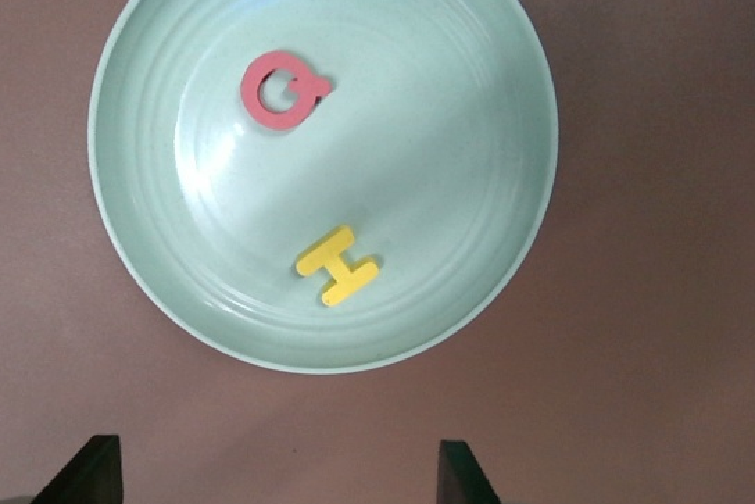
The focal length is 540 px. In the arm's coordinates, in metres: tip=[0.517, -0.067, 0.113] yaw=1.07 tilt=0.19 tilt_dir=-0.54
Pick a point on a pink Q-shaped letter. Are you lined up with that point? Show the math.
Pink Q-shaped letter: pixel (308, 85)
Spot straight below the gripper: (296, 329)
Error right in the image ≈ 0.009 m
Error up in the image ≈ 0.114 m
Image right, in the arm's axes = (cos(yaw), sin(yaw)) = (cos(1.07), sin(1.07)) = (0.480, 0.877)
Image up, in the arm's axes = (-sin(yaw), cos(yaw)) = (-0.877, 0.480)
Move = error right × image right + error up × image up = 0.009 × (0.480, 0.877) + 0.114 × (-0.877, 0.480) = (-0.096, 0.063) m
Goal = tip + move = (0.517, -0.067) + (-0.096, 0.063) = (0.421, -0.004) m
Length of the move = √((-0.096)² + 0.063²) = 0.115 m
Lined up (within 0.02 m)? 0.115 ≥ 0.02, so no
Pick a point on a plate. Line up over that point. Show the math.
Plate: pixel (419, 161)
Spot straight below the gripper: (296, 329)
Error right in the image ≈ 0.060 m
Error up in the image ≈ 0.081 m
Image right, in the arm's axes = (cos(yaw), sin(yaw)) = (cos(1.07), sin(1.07)) = (0.480, 0.877)
Image up, in the arm's axes = (-sin(yaw), cos(yaw)) = (-0.877, 0.480)
Move = error right × image right + error up × image up = 0.060 × (0.480, 0.877) + 0.081 × (-0.877, 0.480) = (-0.042, 0.091) m
Goal = tip + move = (0.517, -0.067) + (-0.042, 0.091) = (0.475, 0.024) m
Length of the move = √((-0.042)² + 0.091²) = 0.100 m
Lined up before moving (within 0.02 m)? 0.100 ≥ 0.02, so no
